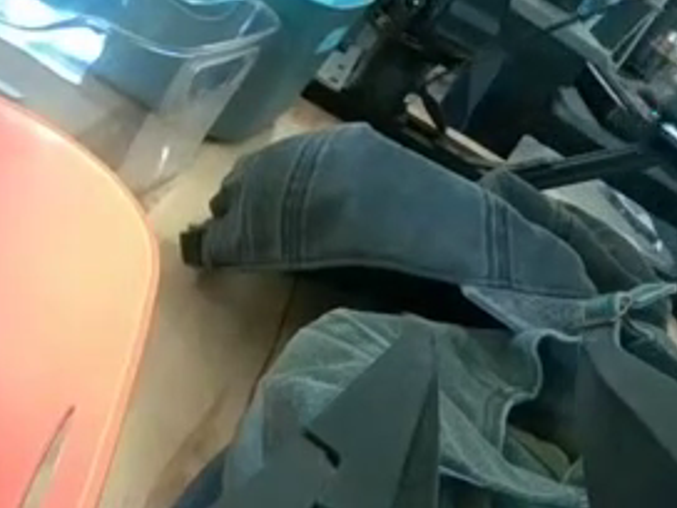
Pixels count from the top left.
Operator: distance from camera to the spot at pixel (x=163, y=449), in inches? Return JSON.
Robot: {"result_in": 12.2}
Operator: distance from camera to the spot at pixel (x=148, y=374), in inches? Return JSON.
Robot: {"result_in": 13.4}
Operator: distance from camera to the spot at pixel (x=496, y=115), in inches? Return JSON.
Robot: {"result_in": 39.9}
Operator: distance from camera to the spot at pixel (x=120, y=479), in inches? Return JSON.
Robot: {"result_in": 11.5}
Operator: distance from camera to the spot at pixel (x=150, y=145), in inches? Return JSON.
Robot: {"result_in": 16.9}
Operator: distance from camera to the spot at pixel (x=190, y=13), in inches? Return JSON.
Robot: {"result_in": 15.3}
